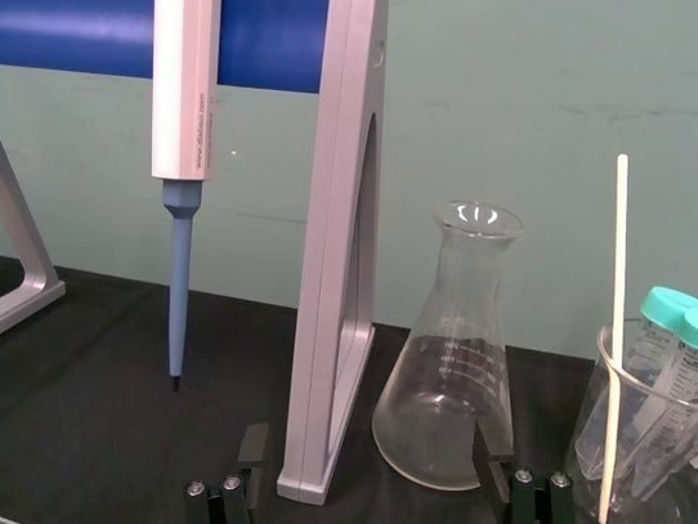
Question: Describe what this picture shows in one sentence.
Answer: A pipette hangs from a stand on a black bench, beside a clear conical flask and a glass beaker holding capped tubes and a thin cream stick.

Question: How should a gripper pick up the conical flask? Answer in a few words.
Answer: Gently, by the neck.

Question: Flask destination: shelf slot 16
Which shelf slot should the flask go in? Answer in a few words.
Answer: Slot 16

Question: which is deeper the cone flask at pixel (x=447, y=357) or the spot at pixel (x=402, y=295)
Reply in plain English.
Answer: The spot at pixel (x=402, y=295), it's more distant.

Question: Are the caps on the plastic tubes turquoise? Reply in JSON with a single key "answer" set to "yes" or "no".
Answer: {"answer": "yes"}

